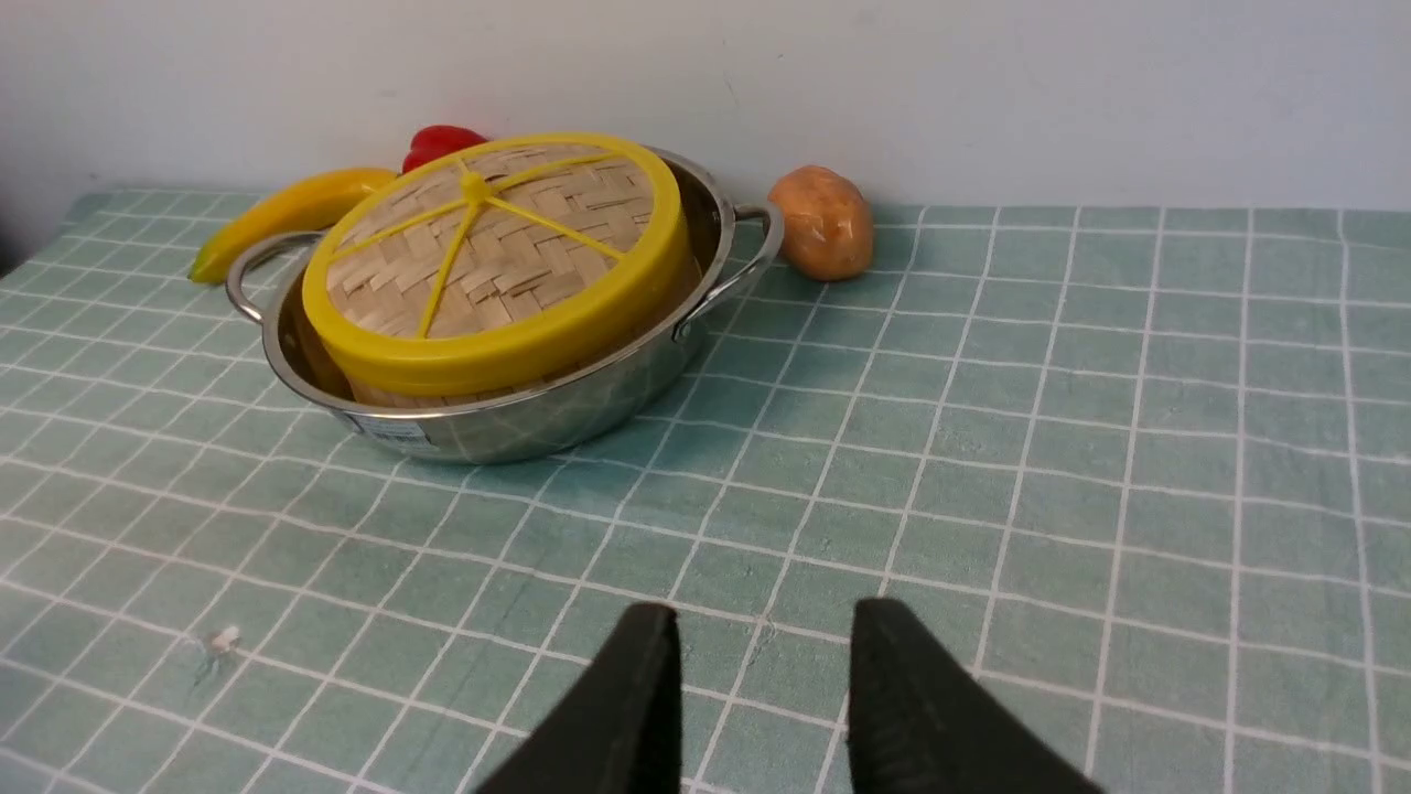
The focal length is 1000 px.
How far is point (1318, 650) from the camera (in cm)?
38.2
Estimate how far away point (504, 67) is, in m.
0.703
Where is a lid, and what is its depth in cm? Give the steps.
Pixel: (497, 263)
Edge pixels: (315, 330), (679, 200)
Size in the image = √((679 - 315)² + (330 - 200)²) = 387 px
Physical size ≈ 20.9 cm
Distance from the camera = focal length × physical size / size in the image = 1000 × 20.9 / 387 = 54.0 cm
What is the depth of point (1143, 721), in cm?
37.6
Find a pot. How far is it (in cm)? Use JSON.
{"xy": [521, 426], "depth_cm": 50.5}
